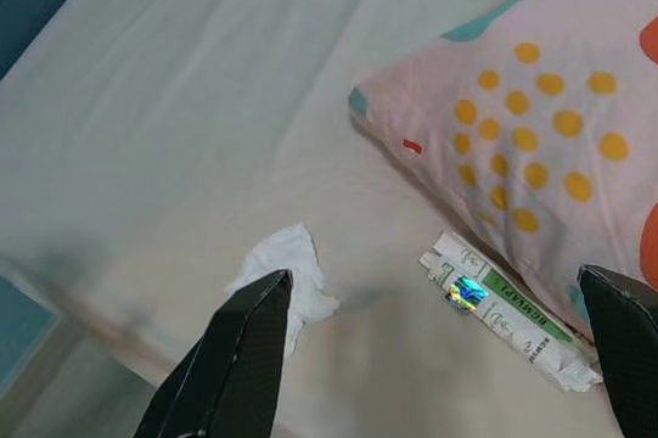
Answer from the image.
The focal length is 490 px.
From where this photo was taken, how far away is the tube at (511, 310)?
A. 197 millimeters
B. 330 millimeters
B.
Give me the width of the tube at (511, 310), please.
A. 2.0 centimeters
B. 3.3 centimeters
B.
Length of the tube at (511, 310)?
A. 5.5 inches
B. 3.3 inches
A.
